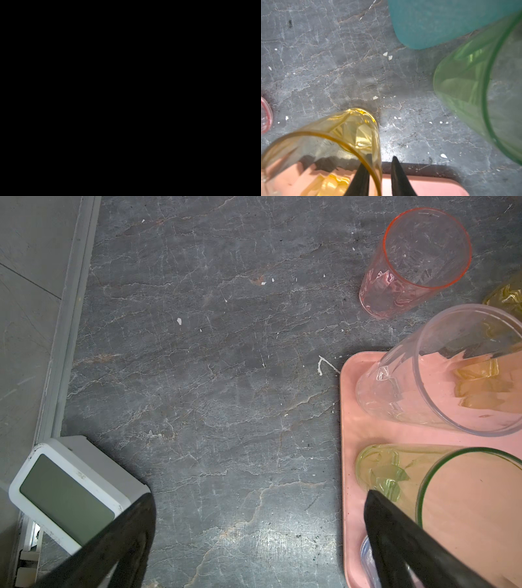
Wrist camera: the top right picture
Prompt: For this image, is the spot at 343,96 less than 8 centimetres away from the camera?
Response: no

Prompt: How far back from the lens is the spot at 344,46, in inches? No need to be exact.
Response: Approximately 5 inches.

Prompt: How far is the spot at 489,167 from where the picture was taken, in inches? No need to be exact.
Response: Somewhere near 7 inches.

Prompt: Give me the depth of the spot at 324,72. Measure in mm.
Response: Somewhere near 140 millimetres.

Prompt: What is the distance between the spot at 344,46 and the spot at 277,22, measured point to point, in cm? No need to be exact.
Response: The distance is about 9 centimetres.

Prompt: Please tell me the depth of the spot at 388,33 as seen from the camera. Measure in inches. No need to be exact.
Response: 5 inches, roughly.

